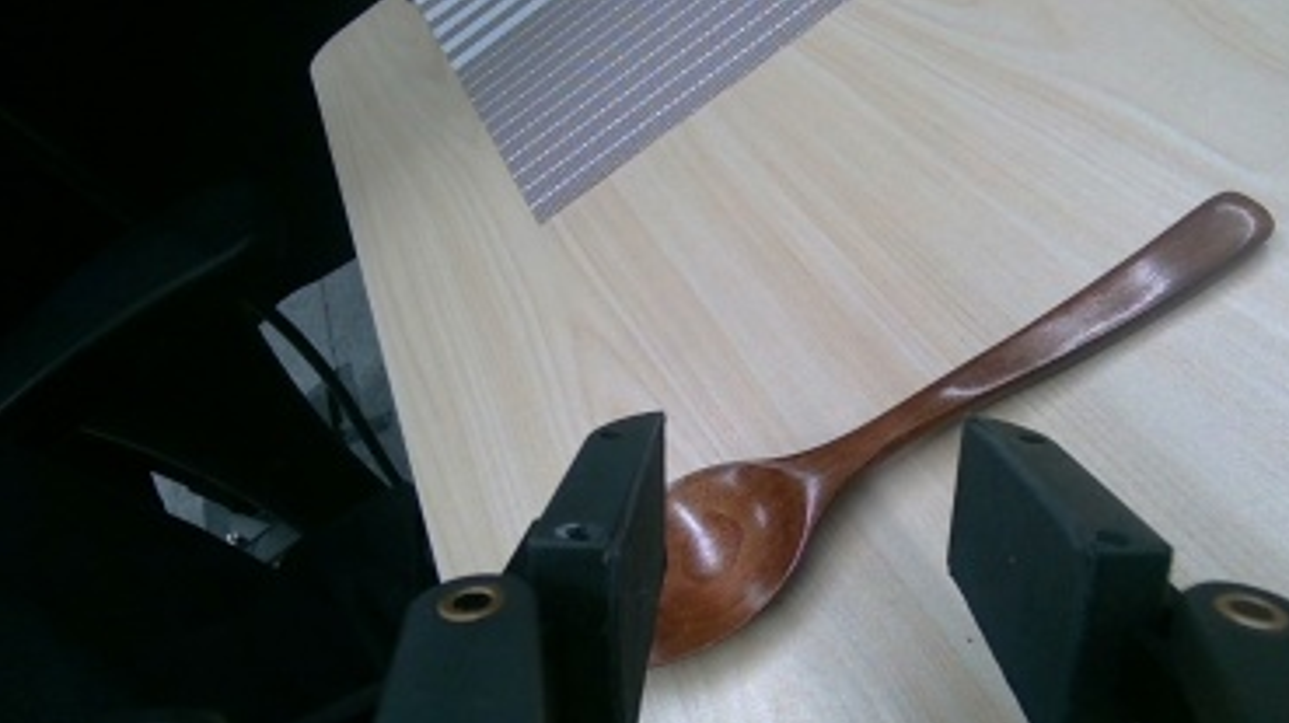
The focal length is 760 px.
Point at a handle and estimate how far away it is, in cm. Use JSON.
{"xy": [1224, 232], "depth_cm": 16.5}
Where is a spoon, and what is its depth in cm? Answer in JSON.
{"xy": [745, 508], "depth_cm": 17.2}
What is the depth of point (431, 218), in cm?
31.5
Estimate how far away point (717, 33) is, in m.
0.297
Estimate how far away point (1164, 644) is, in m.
0.067
